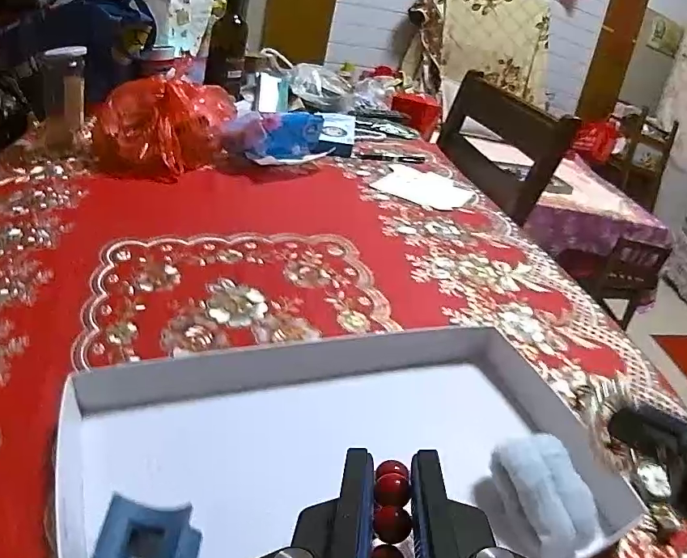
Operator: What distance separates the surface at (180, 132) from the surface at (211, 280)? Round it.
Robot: My estimate is 32 cm.
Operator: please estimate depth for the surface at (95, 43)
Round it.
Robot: I'd say 71 cm.
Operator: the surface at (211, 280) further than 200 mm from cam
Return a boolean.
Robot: true
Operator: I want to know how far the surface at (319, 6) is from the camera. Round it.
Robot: Looks like 246 cm.
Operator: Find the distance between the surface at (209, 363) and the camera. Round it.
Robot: I'd say 33 cm.
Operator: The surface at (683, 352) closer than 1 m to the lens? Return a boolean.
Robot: false
